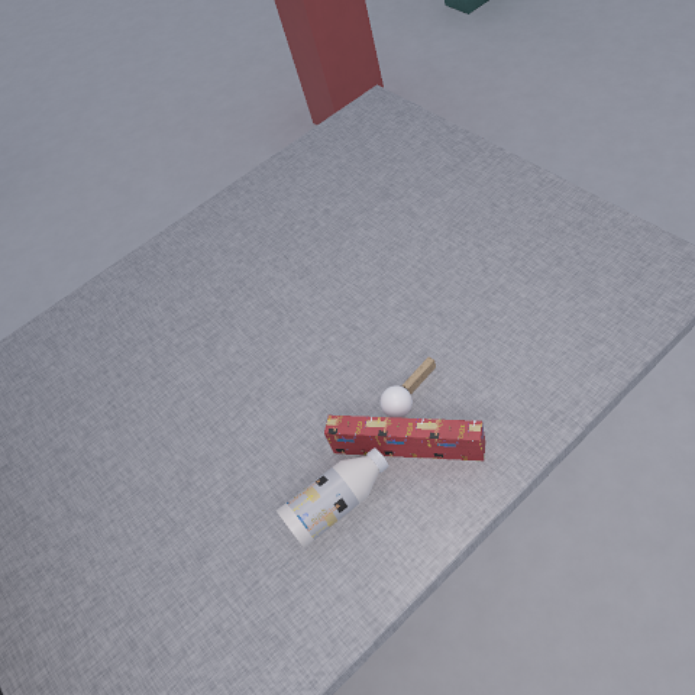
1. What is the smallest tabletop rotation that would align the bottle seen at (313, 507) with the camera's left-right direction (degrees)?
36
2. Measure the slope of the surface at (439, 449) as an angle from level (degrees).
90
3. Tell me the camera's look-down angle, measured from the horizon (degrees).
51
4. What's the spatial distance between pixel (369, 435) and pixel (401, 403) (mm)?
68
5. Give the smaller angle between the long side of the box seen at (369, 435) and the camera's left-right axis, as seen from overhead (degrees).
11
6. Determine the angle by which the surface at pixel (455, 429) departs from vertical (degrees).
90
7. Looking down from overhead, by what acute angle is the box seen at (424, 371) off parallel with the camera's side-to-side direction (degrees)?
47
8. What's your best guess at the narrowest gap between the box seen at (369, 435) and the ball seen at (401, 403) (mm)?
21
